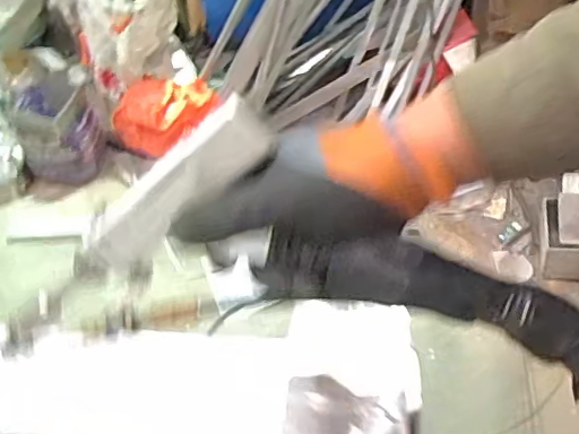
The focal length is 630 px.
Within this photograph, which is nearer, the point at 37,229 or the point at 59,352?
the point at 59,352

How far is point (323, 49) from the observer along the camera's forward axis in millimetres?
1693

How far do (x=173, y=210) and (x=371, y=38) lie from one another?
1.35m

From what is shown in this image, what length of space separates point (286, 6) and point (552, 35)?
1.33m

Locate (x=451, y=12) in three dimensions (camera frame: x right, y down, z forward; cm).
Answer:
(39.0, -49.1, 150.6)

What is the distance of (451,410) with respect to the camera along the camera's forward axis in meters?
1.22

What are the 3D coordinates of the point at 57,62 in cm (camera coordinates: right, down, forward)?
(-67.2, -44.7, 184.0)

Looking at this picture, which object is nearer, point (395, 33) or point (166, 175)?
point (166, 175)

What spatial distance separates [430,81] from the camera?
153.1cm

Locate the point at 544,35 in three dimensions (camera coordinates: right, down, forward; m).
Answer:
(0.145, -0.103, 0.356)

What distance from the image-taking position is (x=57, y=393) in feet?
1.80

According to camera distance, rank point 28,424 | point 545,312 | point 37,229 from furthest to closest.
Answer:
point 37,229 → point 28,424 → point 545,312

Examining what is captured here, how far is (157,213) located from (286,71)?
138.2 cm

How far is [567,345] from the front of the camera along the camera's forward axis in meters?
0.40

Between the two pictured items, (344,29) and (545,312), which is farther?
(344,29)

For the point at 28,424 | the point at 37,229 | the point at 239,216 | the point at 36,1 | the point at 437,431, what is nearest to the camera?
the point at 239,216

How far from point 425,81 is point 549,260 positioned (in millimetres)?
513

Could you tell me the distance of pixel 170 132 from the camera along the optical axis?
1.59m

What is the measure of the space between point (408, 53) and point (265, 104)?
0.42m

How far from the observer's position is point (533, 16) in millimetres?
1398

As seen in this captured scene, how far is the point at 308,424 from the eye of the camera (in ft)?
1.61

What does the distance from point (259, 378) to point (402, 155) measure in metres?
0.28

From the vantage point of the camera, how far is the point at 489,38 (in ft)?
4.77
